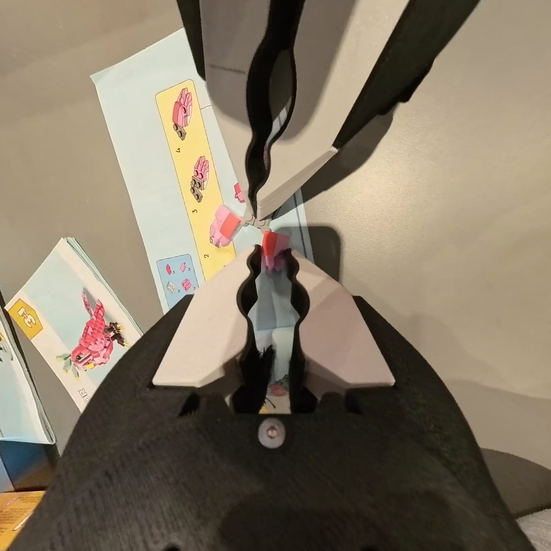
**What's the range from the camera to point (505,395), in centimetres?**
Approximately 14.4cm.

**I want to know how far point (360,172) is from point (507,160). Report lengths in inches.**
Approximately 2.8in.

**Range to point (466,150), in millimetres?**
Approximately 122mm.

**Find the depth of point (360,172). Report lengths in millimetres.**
Approximately 135mm.

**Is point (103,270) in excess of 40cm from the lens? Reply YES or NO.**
NO.

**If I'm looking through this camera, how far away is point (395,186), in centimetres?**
Approximately 13.3cm.

